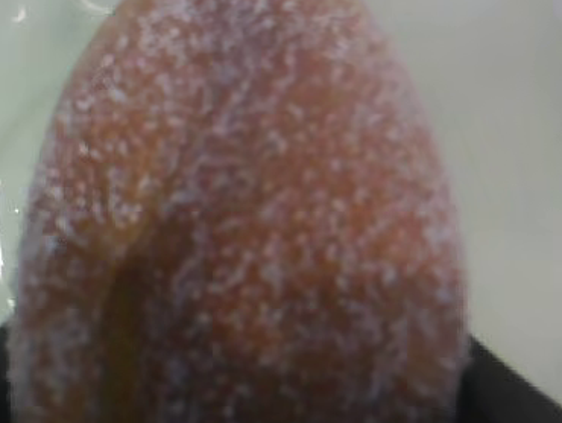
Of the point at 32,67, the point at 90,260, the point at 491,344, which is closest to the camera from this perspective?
the point at 90,260

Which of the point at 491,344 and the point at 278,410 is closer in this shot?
the point at 278,410

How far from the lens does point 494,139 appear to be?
200mm

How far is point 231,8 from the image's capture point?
88mm

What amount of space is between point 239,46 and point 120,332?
1.39 inches

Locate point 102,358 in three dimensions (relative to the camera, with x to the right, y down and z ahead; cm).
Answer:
(-2.0, 1.6, 8.2)

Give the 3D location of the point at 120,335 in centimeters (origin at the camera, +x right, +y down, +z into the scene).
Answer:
(-1.8, 1.4, 8.2)

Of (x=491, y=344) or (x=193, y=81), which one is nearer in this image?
(x=193, y=81)

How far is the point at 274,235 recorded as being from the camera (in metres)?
0.08

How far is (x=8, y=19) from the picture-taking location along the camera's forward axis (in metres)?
0.19

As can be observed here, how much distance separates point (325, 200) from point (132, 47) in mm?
29

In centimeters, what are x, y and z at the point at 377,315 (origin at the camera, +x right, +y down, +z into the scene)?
(1.1, 1.2, 8.7)

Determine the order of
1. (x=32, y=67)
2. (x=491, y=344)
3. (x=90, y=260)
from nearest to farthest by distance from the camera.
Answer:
(x=90, y=260) → (x=32, y=67) → (x=491, y=344)

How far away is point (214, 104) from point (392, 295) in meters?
0.03

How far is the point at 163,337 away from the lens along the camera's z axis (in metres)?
0.08

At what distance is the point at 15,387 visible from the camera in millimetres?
87

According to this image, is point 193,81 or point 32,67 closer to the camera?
point 193,81

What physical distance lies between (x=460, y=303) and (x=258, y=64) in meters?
0.04

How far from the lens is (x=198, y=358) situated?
0.270 feet

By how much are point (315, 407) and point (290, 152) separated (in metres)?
0.03

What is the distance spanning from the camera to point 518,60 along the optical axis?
0.20 meters

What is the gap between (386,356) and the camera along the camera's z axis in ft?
0.29

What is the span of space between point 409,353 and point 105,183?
0.132 feet
